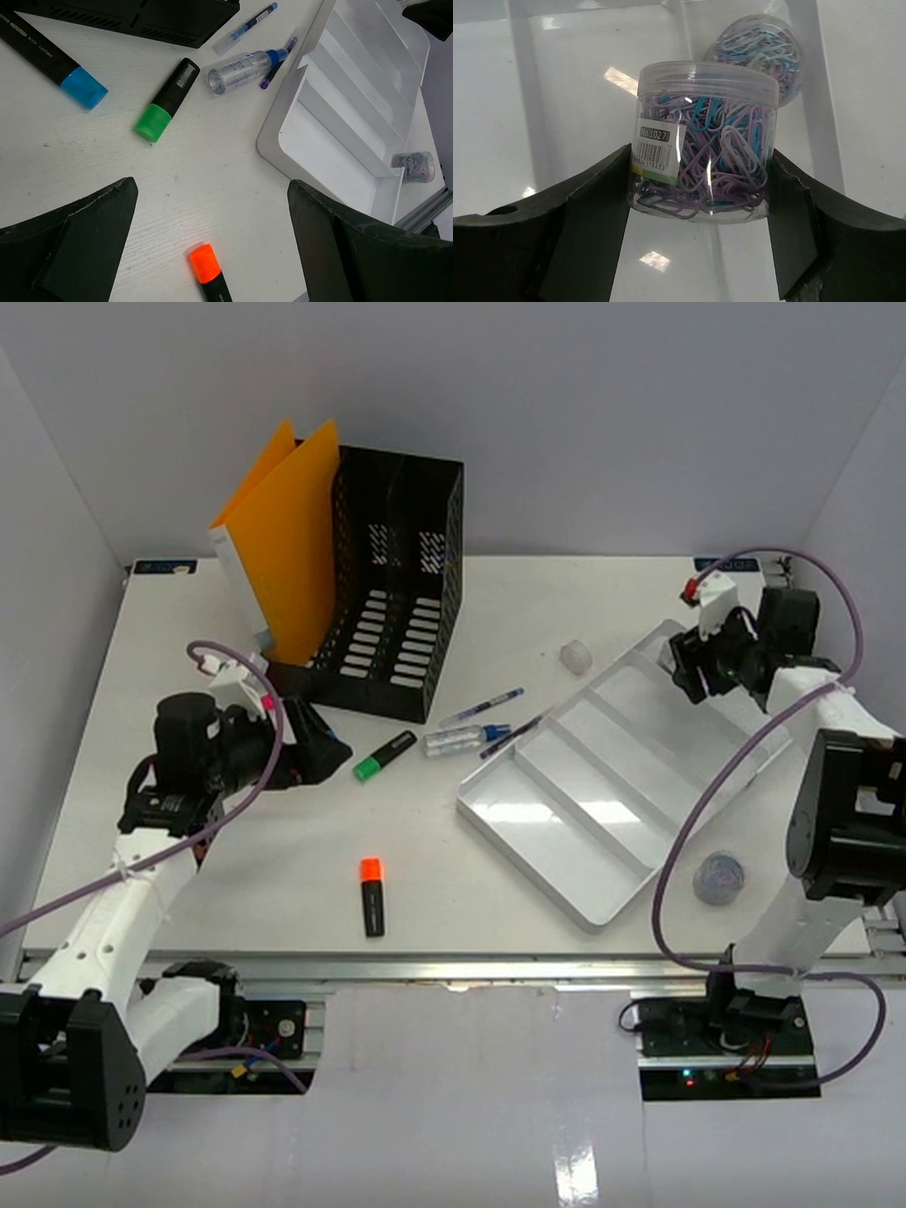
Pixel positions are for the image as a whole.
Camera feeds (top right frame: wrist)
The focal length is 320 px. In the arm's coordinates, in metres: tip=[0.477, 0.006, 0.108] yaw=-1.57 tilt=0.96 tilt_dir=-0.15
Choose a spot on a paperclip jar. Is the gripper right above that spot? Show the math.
Paperclip jar: at (705, 138)
Where the gripper would land: (699, 153)
Error right in the image ≈ -0.004 m
Error up in the image ≈ 0.008 m
Image right, in the arm's axes = (cos(yaw), sin(yaw)) = (cos(-1.57), sin(-1.57)) = (0.001, -1.000)
Image up, in the arm's axes = (-sin(yaw), cos(yaw)) = (1.000, 0.001)
Move = error right × image right + error up × image up = -0.004 × (0.001, -1.000) + 0.008 × (1.000, 0.001) = (0.008, 0.004) m
Goal = tip + move = (0.477, 0.006) + (0.008, 0.004) = (0.485, 0.010) m
Distance to move = √(0.008² + 0.004²) = 0.009 m
Lined up (within 0.02 m)? 0.009 < 0.02, so yes
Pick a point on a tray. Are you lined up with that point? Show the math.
Tray: at (815, 92)
Where the gripper would land: (699, 153)
Error right in the image ≈ 0.095 m
Error up in the image ≈ 0.040 m
Image right, in the arm's axes = (cos(yaw), sin(yaw)) = (cos(-1.57), sin(-1.57)) = (0.001, -1.000)
Image up, in the arm's axes = (-sin(yaw), cos(yaw)) = (1.000, 0.001)
Move = error right × image right + error up × image up = 0.095 × (0.001, -1.000) + 0.040 × (1.000, 0.001) = (0.040, -0.095) m
Goal = tip + move = (0.477, 0.006) + (0.040, -0.095) = (0.517, -0.089) m
Distance to move = √(0.040² + (-0.095)²) = 0.103 m
Lined up (within 0.02 m)? 0.103 ≥ 0.02, so no
